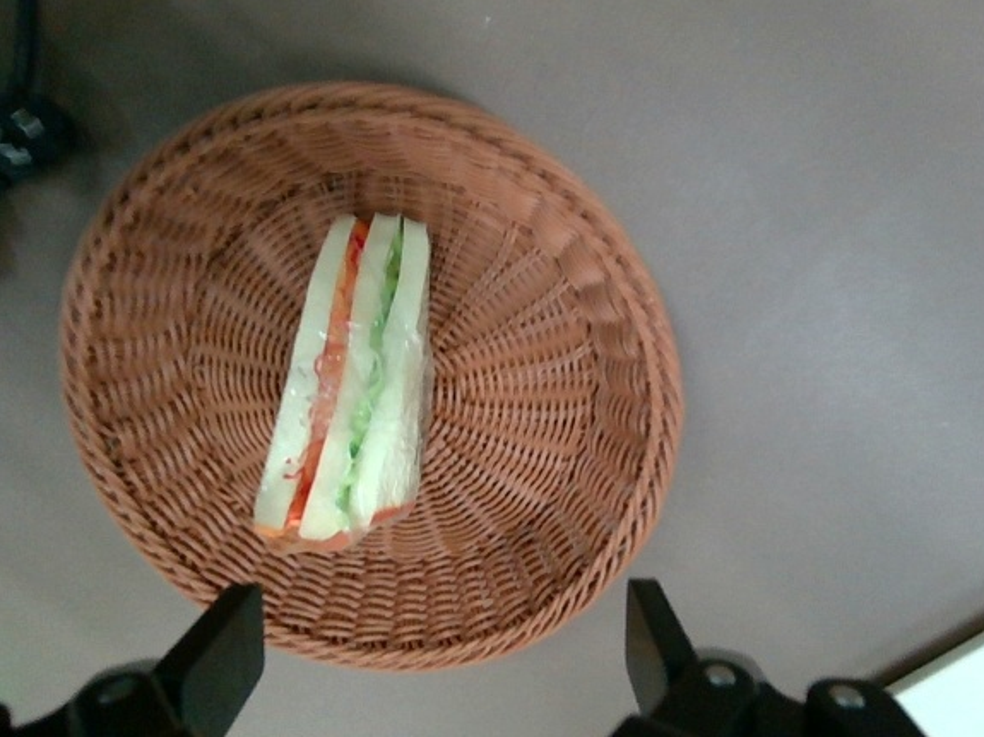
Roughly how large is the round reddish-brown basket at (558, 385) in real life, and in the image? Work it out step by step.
Actual size ~ 28.8 cm
Edges: (125, 178), (614, 575)
Apparent size = sqrt((614 - 125)**2 + (575 - 178)**2) = 630 px
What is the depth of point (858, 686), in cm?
10.0
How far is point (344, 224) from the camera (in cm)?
30.7
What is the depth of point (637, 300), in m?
0.289
